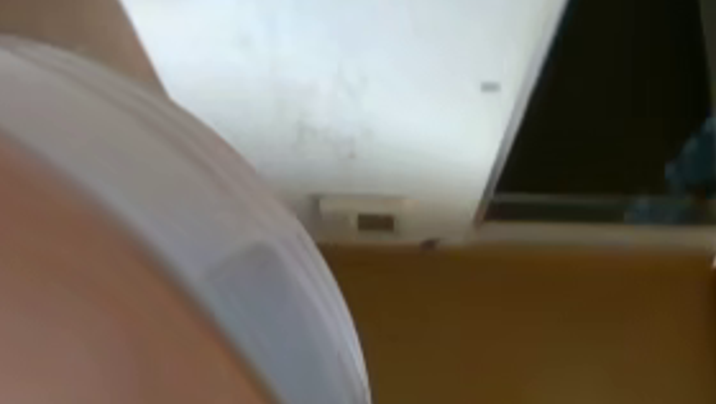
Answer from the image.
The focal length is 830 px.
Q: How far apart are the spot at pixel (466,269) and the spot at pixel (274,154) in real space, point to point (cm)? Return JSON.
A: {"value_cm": 40.3}
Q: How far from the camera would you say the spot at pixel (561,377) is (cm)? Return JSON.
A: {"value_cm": 119.1}
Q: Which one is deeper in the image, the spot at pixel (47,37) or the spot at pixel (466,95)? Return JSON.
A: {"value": "spot at pixel (466,95)"}
